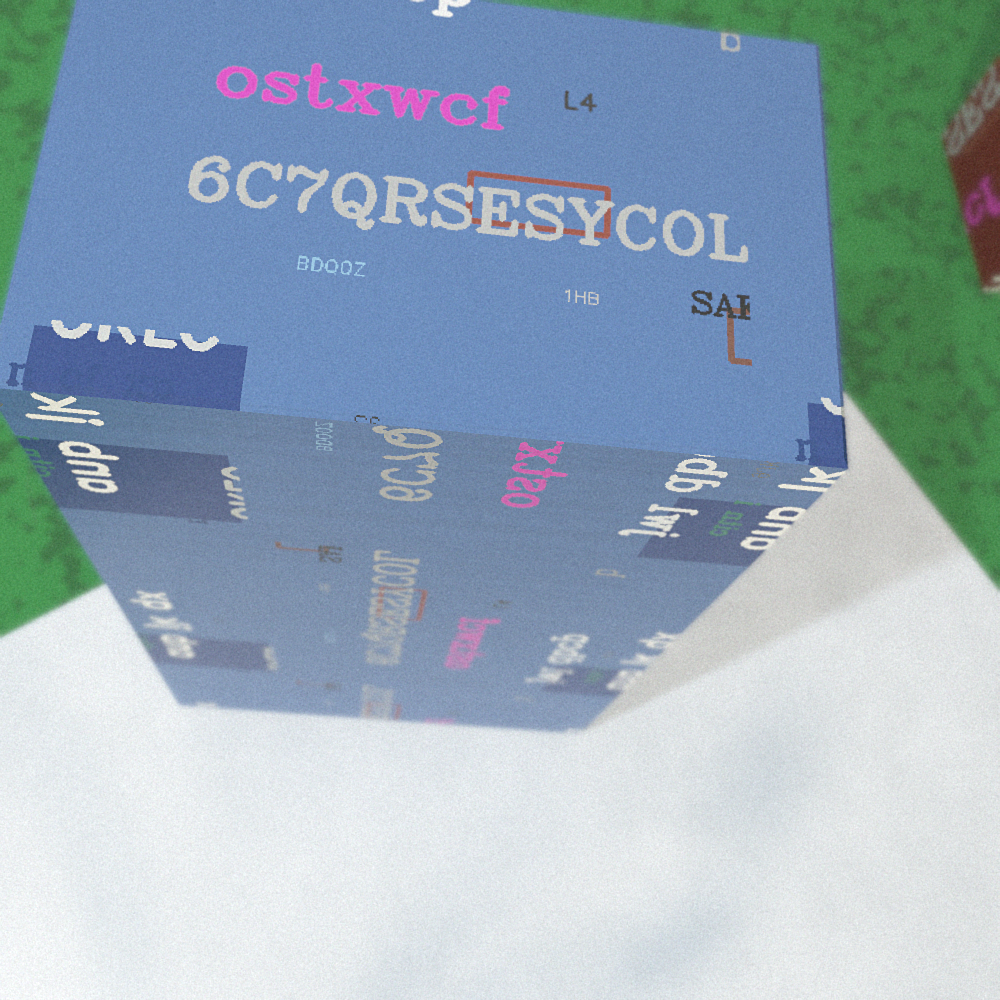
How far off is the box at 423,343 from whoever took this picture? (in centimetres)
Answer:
13.1
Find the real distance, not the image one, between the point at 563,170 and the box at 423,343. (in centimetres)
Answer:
2.9
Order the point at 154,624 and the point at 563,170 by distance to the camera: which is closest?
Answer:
point at 563,170
